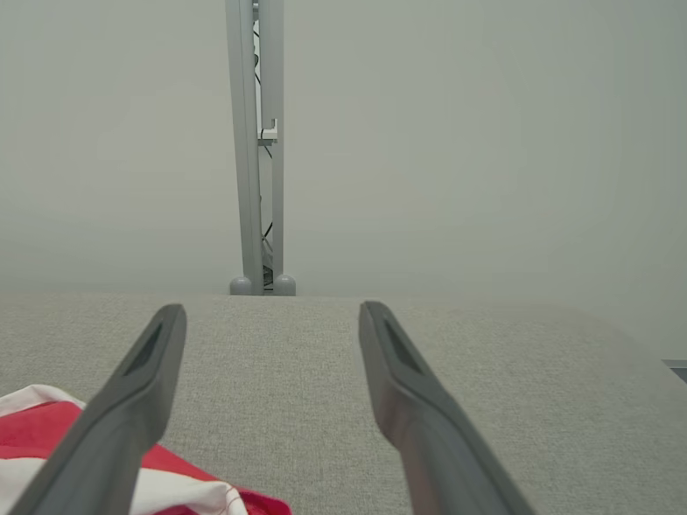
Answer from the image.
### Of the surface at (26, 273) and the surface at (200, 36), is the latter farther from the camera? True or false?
False.

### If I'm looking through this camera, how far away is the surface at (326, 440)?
27.6 cm.

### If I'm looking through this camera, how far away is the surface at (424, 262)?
76.1 cm.

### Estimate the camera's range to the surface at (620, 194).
73.4 cm.

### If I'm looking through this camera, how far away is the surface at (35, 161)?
61.1 cm.

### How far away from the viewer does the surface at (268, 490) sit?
23.7 cm.

